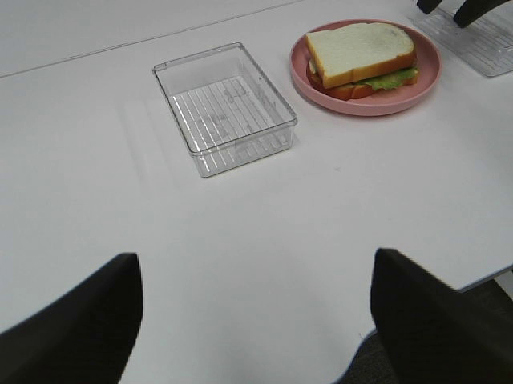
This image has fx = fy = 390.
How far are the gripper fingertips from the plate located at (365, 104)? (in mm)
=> approximately 425 mm
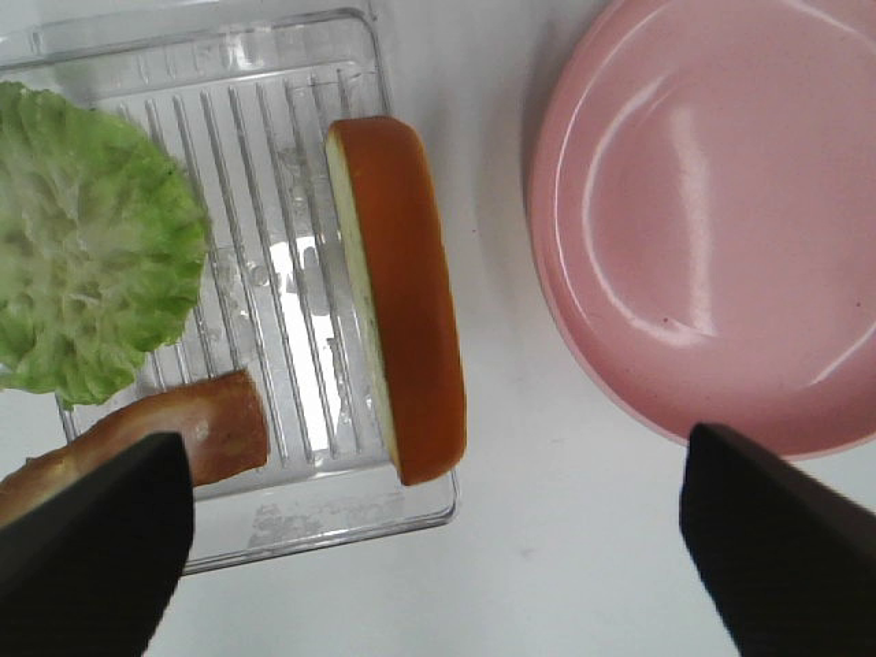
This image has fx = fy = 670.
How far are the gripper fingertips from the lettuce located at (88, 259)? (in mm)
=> approximately 194 mm
